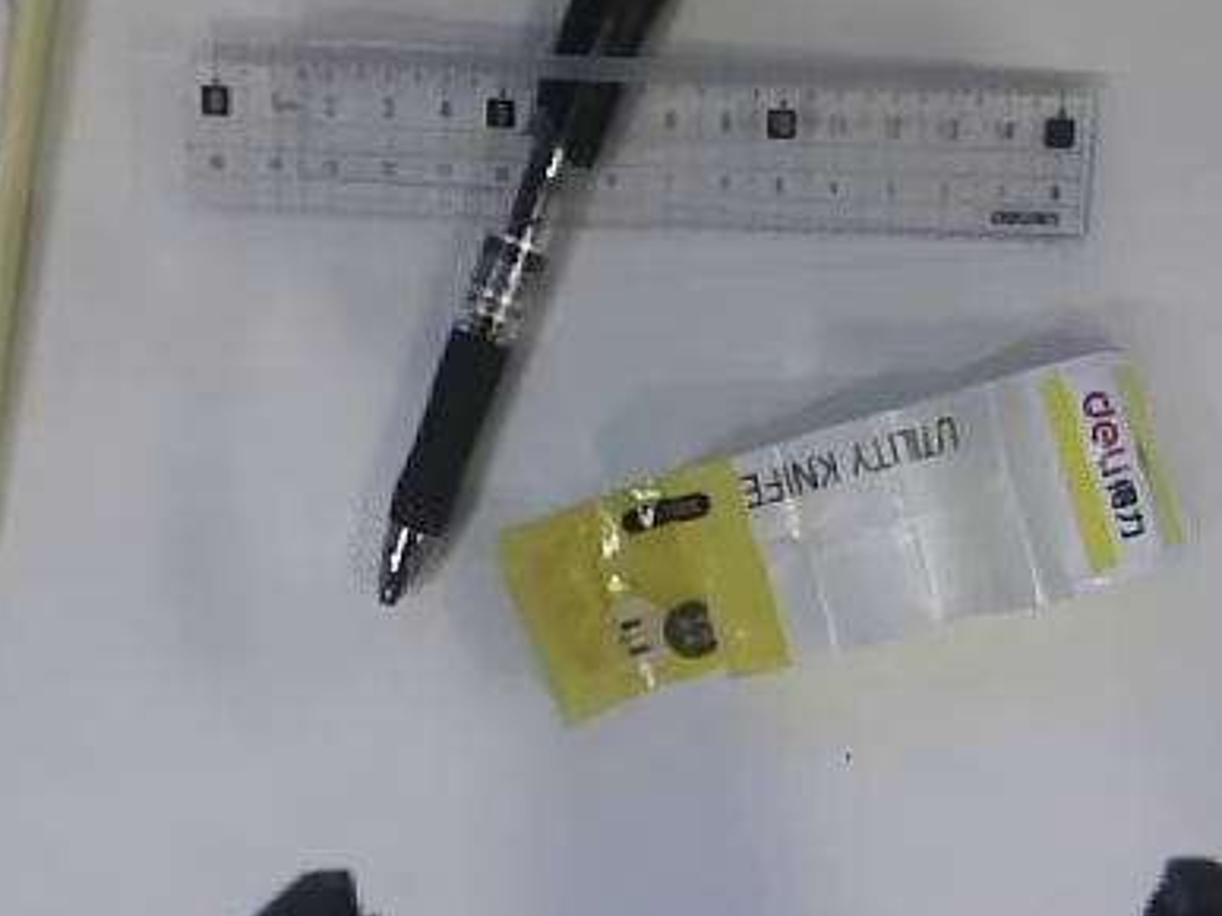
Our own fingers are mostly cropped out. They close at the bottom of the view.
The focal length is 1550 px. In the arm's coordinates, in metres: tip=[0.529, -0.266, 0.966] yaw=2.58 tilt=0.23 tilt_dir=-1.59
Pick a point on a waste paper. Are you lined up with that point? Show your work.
Waste paper: pixel (832, 532)
Going straight down, the gripper lands at: (831, 535)
Gap right in the picture ≈ 0.001 m
Gap up in the picture ≈ 0.001 m
Picture right, in the arm's axes = (cos(yaw), sin(yaw)) = (cos(2.58), sin(2.58)) = (-0.846, 0.533)
Picture up, in the arm's axes = (-sin(yaw), cos(yaw)) = (-0.533, -0.846)
Move = gap right × picture right + gap up × picture up = 0.001 × (-0.846, 0.533) + 0.001 × (-0.533, -0.846) = (-0.001, 0.000) m
Target = tip + move = (0.529, -0.266) + (-0.001, 0.000) = (0.528, -0.266) m
Length of the move = √((-0.001)² + 0.000²) = 0.001 m
Lined up (within 0.02 m)? 0.001 < 0.02, so yes
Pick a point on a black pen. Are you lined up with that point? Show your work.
Black pen: pixel (528, 238)
Going straight down, the gripper lands at: (831, 535)
Gap right in the picture ≈ -0.056 m
Gap up in the picture ≈ 0.050 m
Picture right, in the arm's axes = (cos(yaw), sin(yaw)) = (cos(2.58), sin(2.58)) = (-0.846, 0.533)
Picture up, in the arm's axes = (-sin(yaw), cos(yaw)) = (-0.533, -0.846)
Move = gap right × picture right + gap up × picture up = -0.056 × (-0.846, 0.533) + 0.050 × (-0.533, -0.846) = (0.021, -0.072) m
Target = tip + move = (0.529, -0.266) + (0.021, -0.072) = (0.550, -0.338) m
Length of the move = √(0.021² + (-0.072)²) = 0.075 m
Lined up (within 0.02 m)? 0.075 ≥ 0.02, so no
